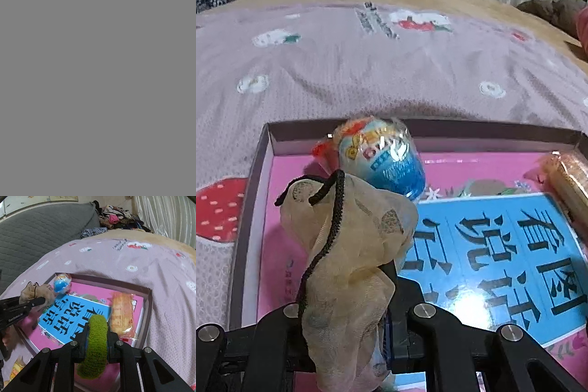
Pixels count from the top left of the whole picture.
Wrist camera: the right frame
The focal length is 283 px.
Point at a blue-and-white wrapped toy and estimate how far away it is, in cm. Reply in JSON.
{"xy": [385, 154], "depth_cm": 15.3}
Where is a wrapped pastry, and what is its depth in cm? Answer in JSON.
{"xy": [579, 188], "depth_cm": 17.4}
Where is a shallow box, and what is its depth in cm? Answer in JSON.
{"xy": [508, 133], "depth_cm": 22.1}
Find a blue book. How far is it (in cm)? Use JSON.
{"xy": [512, 254], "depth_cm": 16.2}
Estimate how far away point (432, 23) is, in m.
0.492
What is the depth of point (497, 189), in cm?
19.9
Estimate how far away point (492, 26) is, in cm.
55.4
